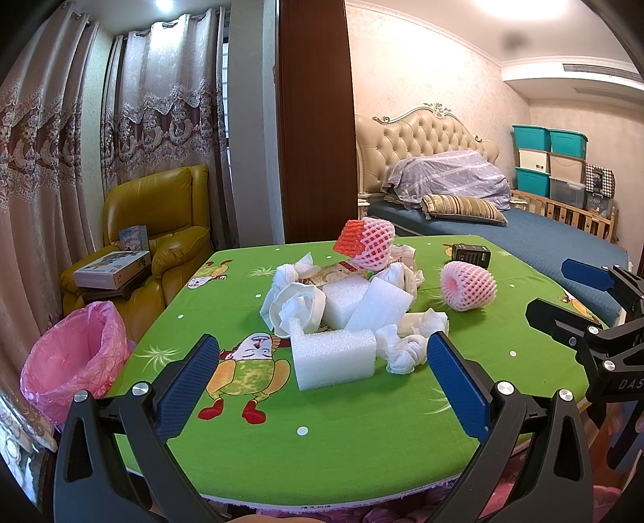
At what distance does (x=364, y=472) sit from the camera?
0.492 ft

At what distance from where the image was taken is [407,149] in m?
2.00

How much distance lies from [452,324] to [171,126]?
2.04m

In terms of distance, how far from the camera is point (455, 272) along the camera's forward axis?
0.33 meters

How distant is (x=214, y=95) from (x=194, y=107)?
17.5cm

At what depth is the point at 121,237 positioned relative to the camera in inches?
43.40

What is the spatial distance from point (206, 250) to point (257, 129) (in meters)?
0.83

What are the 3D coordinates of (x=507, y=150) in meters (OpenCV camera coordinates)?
(2.547, -1.611, 2.488)

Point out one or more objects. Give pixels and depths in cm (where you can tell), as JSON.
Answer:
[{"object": "green cartoon-print tablecloth", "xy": [362, 423], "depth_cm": 19.7}, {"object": "pink-lined trash bin", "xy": [77, 354]}]

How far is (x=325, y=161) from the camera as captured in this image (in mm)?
811

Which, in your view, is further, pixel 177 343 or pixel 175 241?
pixel 175 241

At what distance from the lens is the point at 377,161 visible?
1.96m

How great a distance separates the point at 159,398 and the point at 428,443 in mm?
214

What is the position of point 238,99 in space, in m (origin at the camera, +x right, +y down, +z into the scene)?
(-0.560, -1.088, 1.282)

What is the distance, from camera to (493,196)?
1750 mm

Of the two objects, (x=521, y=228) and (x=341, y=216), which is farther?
(x=521, y=228)

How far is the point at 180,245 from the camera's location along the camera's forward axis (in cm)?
96.5

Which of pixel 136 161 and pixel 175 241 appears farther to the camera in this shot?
pixel 136 161
